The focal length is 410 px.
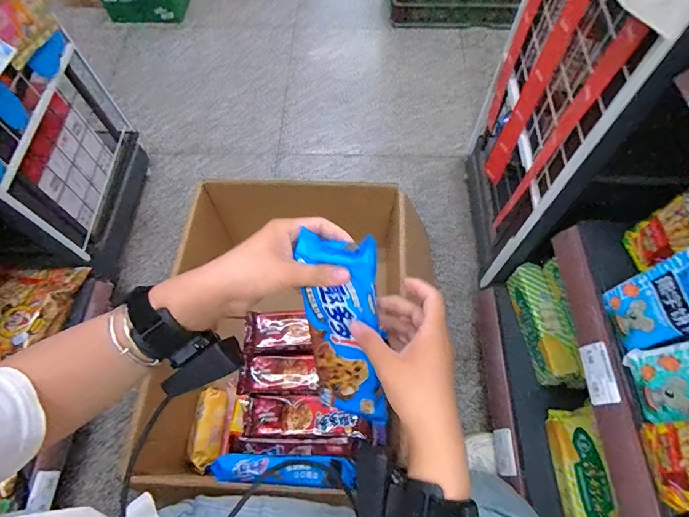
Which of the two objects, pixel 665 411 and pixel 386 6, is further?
pixel 386 6

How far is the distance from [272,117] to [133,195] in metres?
0.48

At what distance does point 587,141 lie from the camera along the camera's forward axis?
1.722ft

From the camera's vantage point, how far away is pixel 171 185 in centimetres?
121.4

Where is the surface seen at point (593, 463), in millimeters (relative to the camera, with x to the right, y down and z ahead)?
(428, 352, 690)

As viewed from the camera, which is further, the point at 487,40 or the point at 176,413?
the point at 487,40

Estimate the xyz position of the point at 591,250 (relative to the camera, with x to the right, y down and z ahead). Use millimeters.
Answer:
(393, -12, 640)

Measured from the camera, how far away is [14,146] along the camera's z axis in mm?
743

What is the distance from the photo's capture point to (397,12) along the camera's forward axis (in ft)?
4.86

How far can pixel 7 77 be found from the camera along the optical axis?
69.8 centimetres

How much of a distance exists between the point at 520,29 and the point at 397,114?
667 millimetres

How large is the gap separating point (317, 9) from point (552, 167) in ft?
4.66

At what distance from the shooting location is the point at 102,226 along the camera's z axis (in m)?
1.02

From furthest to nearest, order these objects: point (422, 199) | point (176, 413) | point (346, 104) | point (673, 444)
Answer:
point (346, 104) > point (422, 199) > point (176, 413) > point (673, 444)

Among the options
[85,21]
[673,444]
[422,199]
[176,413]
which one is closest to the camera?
[673,444]

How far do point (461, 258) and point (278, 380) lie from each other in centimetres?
58.3

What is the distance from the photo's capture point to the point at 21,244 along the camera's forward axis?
0.85m

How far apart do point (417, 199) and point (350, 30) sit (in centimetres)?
87.4

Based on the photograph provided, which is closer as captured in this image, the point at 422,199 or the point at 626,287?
the point at 626,287

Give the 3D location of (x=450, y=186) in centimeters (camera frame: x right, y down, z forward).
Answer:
(31.0, -20.8, 117.9)

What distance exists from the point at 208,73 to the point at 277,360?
3.770 feet

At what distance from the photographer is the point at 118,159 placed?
105.1 centimetres

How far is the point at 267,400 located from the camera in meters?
0.73
